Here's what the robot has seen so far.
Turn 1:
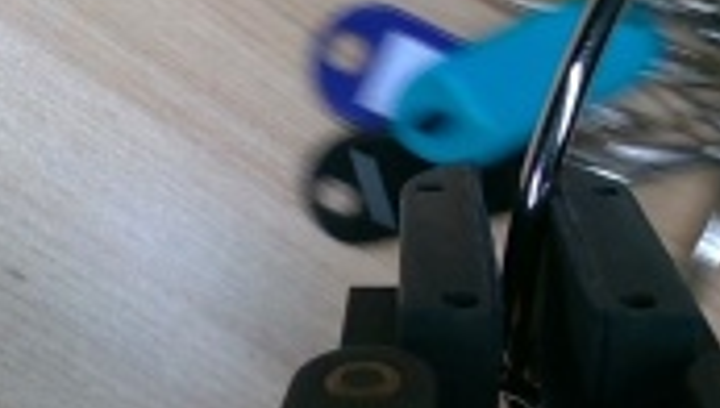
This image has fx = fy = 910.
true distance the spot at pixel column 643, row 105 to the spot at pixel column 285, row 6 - 6.6 cm
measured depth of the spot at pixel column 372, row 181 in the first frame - 16.3 cm
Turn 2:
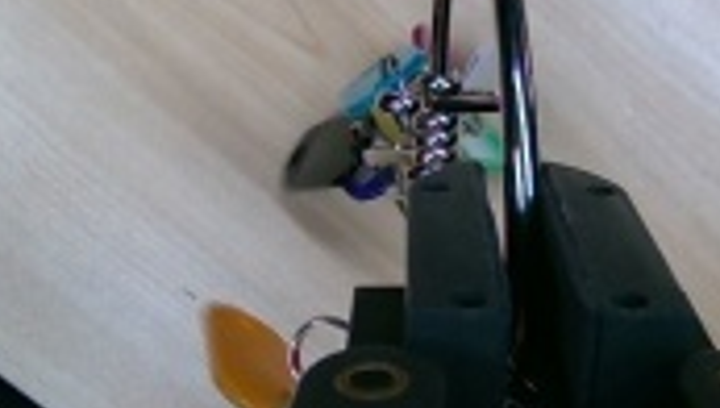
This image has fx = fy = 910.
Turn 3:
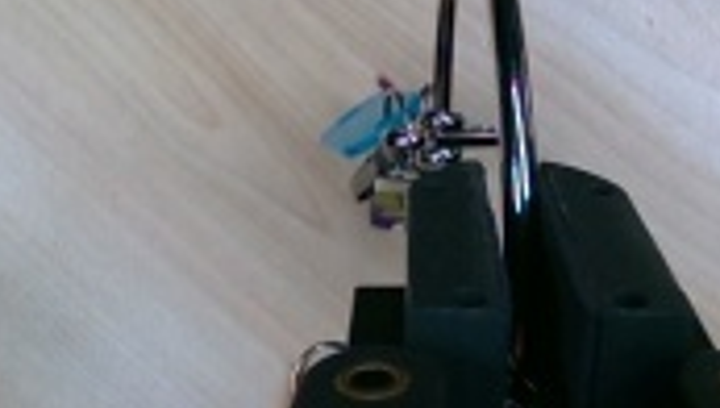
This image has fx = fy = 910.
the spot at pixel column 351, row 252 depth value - 30.1 cm
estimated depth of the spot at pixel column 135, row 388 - 30.0 cm
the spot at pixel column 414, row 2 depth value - 29.9 cm
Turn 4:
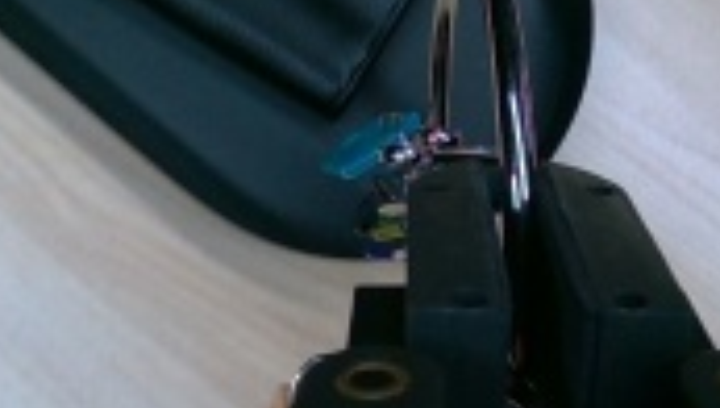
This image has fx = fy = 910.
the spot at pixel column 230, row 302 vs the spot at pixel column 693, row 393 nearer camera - The spot at pixel column 693, row 393
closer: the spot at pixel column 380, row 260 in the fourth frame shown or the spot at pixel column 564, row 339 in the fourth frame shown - The spot at pixel column 564, row 339 in the fourth frame shown
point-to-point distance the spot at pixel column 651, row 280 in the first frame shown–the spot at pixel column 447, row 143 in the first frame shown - 8.0 cm
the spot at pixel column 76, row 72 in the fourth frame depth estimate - 30.9 cm
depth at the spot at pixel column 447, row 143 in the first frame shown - 15.8 cm
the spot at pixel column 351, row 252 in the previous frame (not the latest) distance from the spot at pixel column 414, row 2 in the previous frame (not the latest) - 8.5 cm
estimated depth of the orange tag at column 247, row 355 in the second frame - 27.4 cm
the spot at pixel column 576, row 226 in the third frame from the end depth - 9.2 cm
